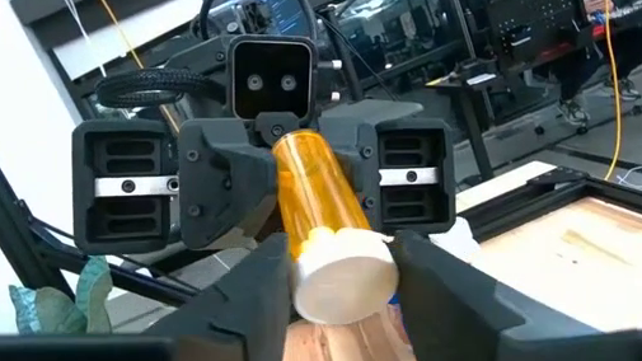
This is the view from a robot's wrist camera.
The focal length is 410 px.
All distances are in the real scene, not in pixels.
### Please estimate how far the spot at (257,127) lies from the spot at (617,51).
~2.81 metres

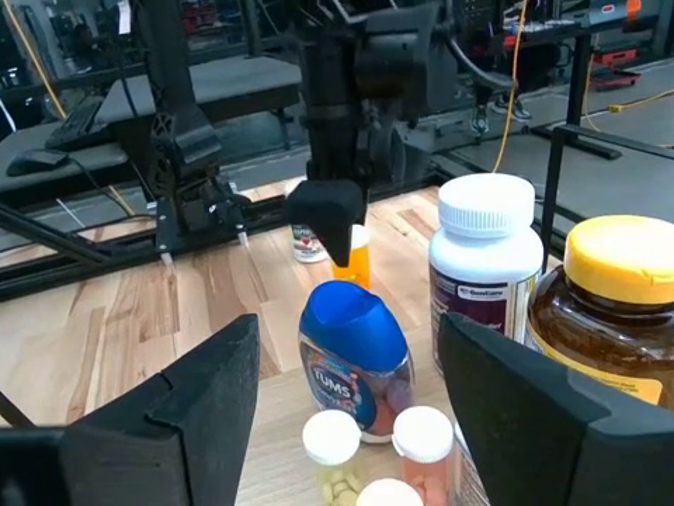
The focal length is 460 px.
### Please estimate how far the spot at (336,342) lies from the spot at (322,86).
~0.22 metres

